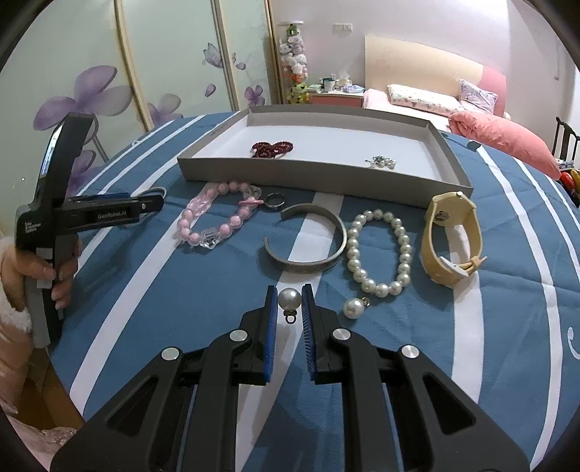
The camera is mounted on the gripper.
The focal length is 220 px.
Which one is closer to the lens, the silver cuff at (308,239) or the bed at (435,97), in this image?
the silver cuff
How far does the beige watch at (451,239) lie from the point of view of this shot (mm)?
161 mm
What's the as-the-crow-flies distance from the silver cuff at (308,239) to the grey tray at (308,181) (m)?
0.063 m
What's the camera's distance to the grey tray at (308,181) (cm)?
20.9 cm
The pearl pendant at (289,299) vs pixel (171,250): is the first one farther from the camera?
no
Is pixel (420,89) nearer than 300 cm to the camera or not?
yes
